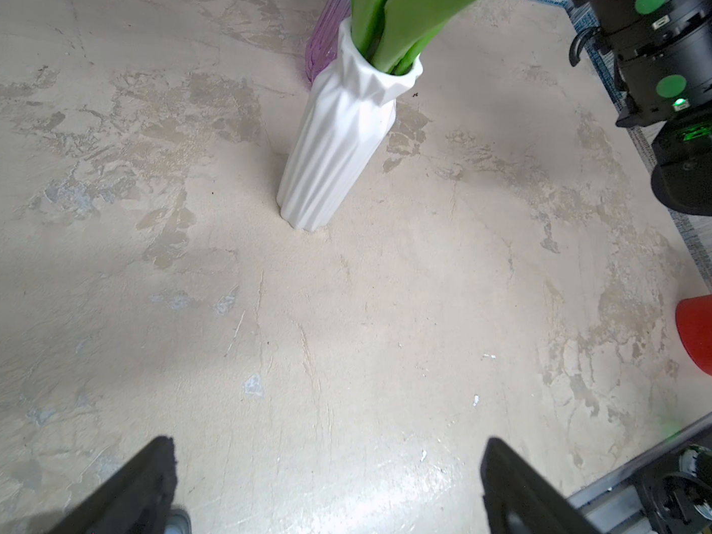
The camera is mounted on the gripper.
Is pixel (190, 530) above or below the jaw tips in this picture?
below
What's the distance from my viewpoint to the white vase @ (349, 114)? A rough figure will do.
approximately 207 millimeters
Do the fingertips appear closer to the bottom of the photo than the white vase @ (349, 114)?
yes
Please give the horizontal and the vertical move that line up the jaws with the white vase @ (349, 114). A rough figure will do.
11 millimeters to the right / 71 millimeters up
